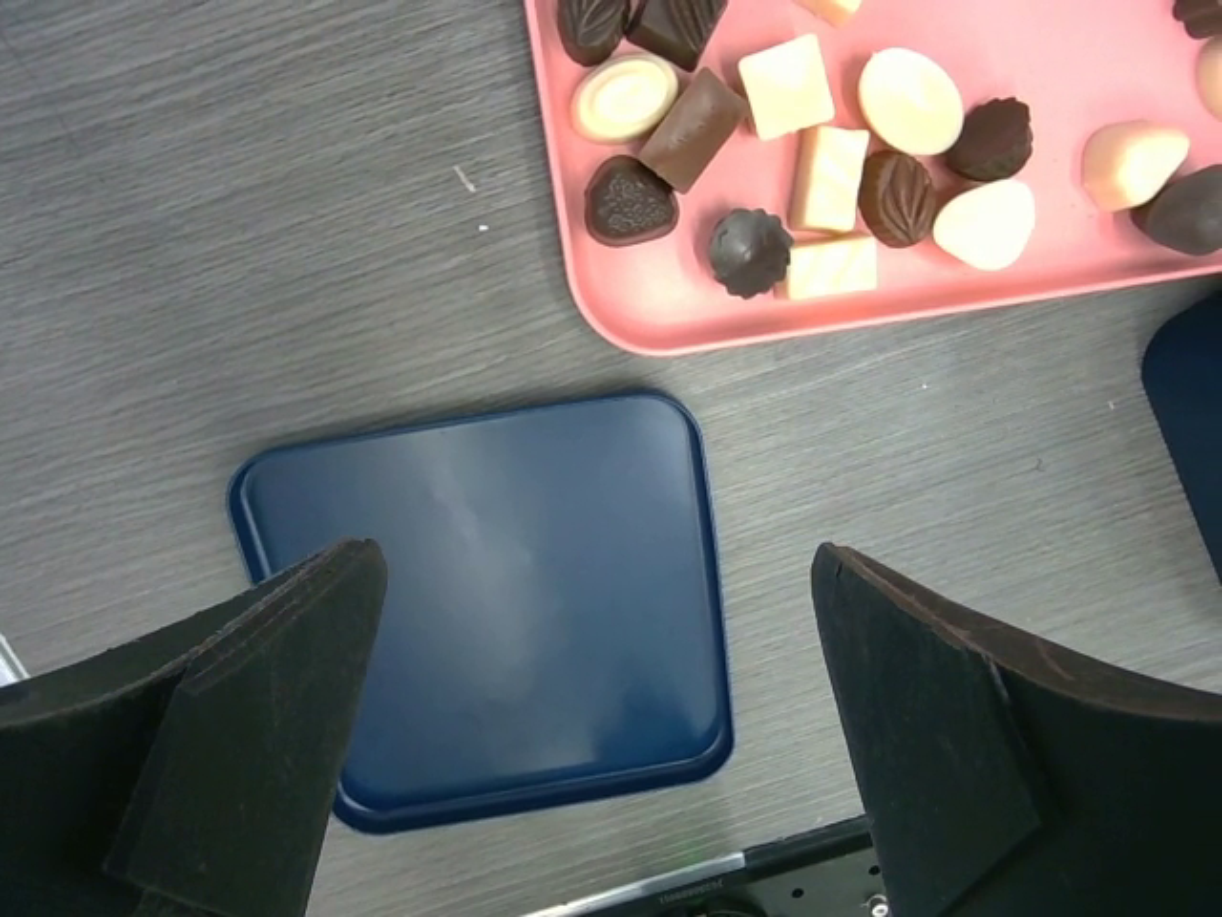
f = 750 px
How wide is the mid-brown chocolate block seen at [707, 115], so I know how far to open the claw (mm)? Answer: Approximately 19 mm.
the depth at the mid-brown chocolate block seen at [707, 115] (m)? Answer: Approximately 0.245 m.
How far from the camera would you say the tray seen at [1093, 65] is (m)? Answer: Approximately 0.266 m.
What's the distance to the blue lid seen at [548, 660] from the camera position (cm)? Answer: Approximately 32.9 cm.
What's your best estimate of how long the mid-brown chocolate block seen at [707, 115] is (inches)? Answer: Approximately 1.4 in.
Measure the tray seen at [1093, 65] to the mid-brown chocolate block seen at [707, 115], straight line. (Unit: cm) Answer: Approximately 14.6 cm.
